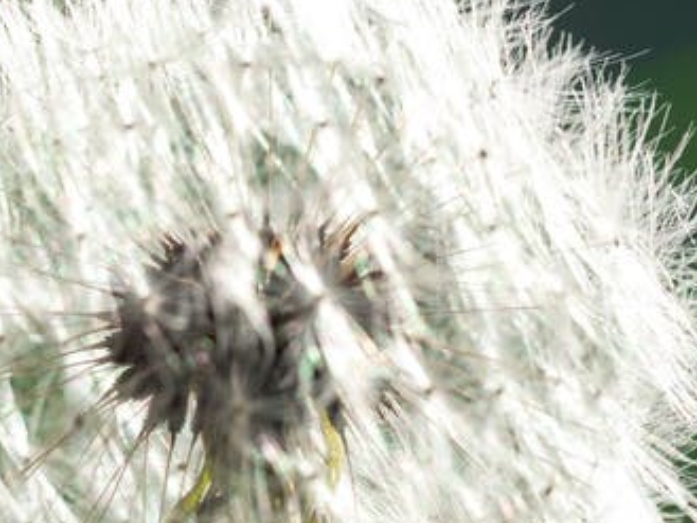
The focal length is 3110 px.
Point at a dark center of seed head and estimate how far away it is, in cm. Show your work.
Pixel: (238, 341)
Opposite edges: (117, 397), (376, 272)
Size in pixels = sqrt((376 - 117)^2 + (397 - 272)^2) = 288 px
Real size ≈ 1.4 cm
Depth = focal length * real size / size in pixels = 3110 * 1.4 / 288 = 15.1 cm
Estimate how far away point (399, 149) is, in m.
0.156
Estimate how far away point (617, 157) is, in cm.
16.8
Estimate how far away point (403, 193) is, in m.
0.154
